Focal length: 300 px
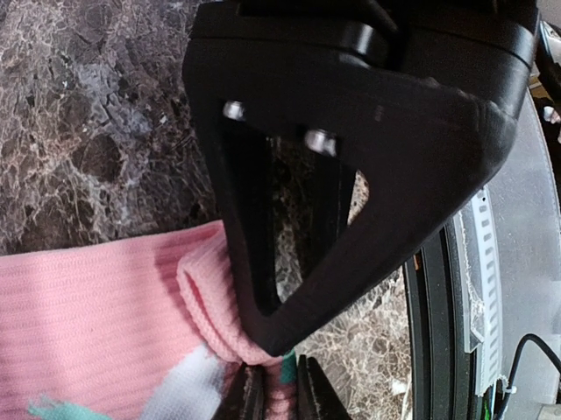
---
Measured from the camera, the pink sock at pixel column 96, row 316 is 72 mm away.
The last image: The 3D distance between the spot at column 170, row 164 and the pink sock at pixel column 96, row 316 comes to 55 mm.
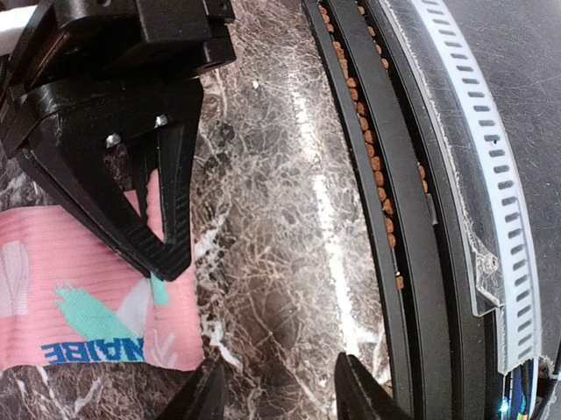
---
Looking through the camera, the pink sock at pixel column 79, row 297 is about 121 mm away.
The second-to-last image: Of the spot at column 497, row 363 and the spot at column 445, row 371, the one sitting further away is the spot at column 497, row 363.
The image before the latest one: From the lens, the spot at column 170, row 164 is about 98 mm away.
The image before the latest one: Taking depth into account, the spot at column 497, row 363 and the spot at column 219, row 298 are 252 mm apart.
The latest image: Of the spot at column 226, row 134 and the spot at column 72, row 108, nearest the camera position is the spot at column 72, row 108.
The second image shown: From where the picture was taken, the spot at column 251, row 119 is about 152 mm away.
